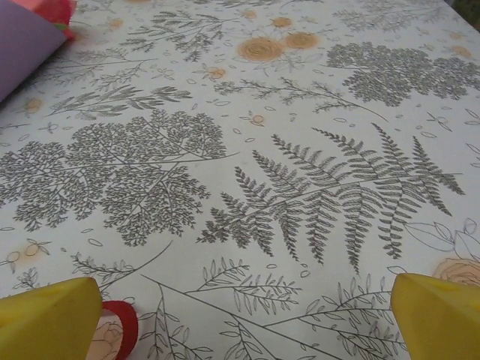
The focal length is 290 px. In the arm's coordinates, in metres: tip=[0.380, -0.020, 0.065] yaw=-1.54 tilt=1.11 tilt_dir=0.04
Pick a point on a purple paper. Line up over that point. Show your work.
Purple paper: pixel (28, 37)
Spot straight below the gripper: (247, 326)
Gap right in the image ~ -0.159 m
Gap up in the image ~ 0.191 m
Image right, in the arm's axes = (cos(yaw), sin(yaw)) = (cos(-1.54), sin(-1.54)) = (0.031, -1.000)
Image up, in the arm's axes = (-sin(yaw), cos(yaw)) = (1.000, 0.031)
Move = gap right * image right + gap up * image up = -0.159 * (0.031, -1.000) + 0.191 * (1.000, 0.031) = (0.186, 0.165) m
New position = tip + move = (0.380, -0.020) + (0.186, 0.165) = (0.566, 0.145) m
Length of the move = sqrt(0.186**2 + 0.165**2) = 0.249 m
Lined up before the move (within 0.02 m)? 0.249 >= 0.02, so no
